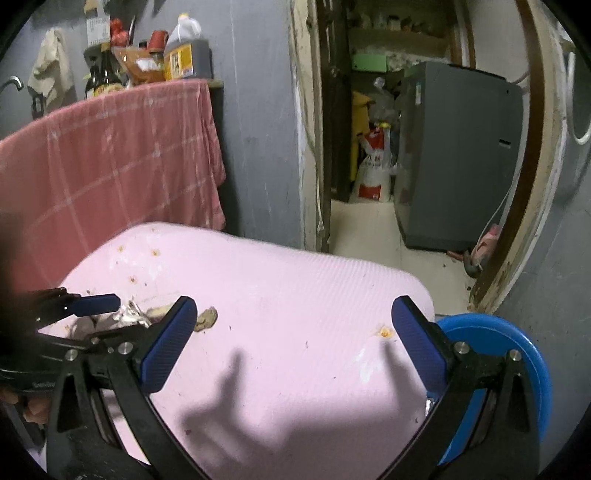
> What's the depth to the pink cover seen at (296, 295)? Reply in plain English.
19.8 cm or so.
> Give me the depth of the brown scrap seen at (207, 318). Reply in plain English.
17.9 cm from the camera.
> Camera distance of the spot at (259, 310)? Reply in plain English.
It's about 18.6 cm away.
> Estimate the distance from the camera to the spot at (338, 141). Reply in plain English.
I'd say 124.9 cm.
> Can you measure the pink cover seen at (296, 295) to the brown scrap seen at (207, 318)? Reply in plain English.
My estimate is 8.2 cm.
